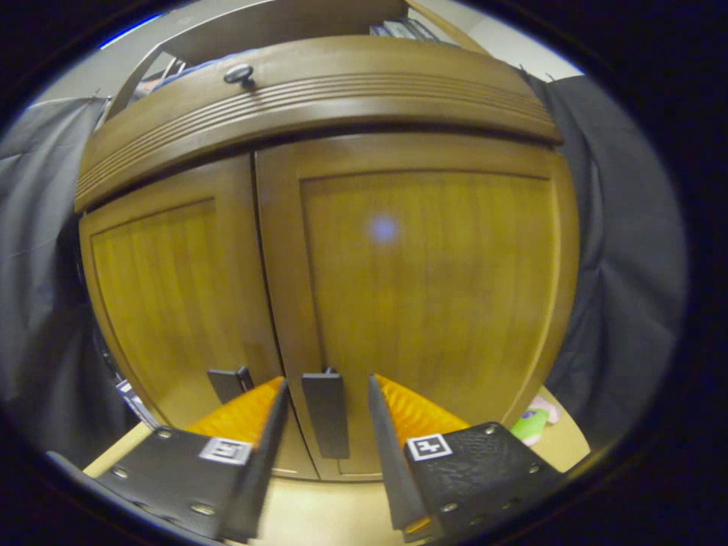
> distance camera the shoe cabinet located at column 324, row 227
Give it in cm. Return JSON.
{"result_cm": 16.0}
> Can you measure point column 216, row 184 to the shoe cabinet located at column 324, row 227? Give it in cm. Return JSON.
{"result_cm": 9.2}
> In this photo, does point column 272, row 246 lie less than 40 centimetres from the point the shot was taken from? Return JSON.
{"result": true}
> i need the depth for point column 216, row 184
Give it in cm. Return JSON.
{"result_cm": 14.6}
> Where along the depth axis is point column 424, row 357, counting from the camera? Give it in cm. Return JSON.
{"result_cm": 18.6}
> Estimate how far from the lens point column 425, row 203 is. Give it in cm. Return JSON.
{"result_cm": 15.8}
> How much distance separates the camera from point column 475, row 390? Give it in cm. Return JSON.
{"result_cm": 19.8}
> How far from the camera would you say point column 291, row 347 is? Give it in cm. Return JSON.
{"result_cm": 17.9}
